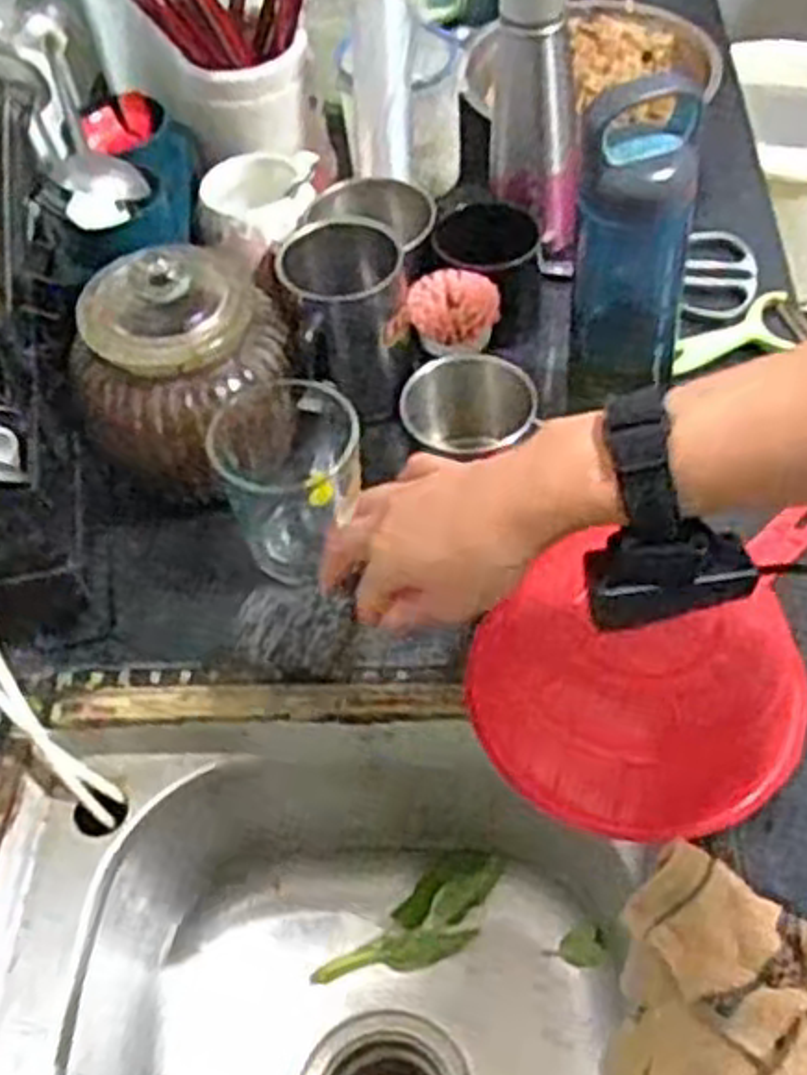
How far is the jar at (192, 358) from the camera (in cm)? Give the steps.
Opposite edges: (179, 245), (179, 501)
Actual span ≈ 16.3 cm
Apparent span = 501 - 245 = 256 px
Focal length ≈ 1140 px
Distance = focal length × actual span / apparent span = 1140 × 16.3 / 256 = 72.6 cm
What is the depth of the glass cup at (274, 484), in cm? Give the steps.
Opposite edges: (286, 379), (286, 586)
Actual span ≈ 13.1 cm
Apparent span = 586 - 379 = 207 px
Distance = focal length × actual span / apparent span = 1140 × 13.1 / 207 = 72.1 cm
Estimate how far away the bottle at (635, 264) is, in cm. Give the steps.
Opposite edges: (646, 78), (623, 395)
Actual span ≈ 19.8 cm
Apparent span = √((646 - 623)² + (395 - 78)²) = 318 px
Distance = focal length × actual span / apparent span = 1140 × 19.8 / 318 = 71.0 cm
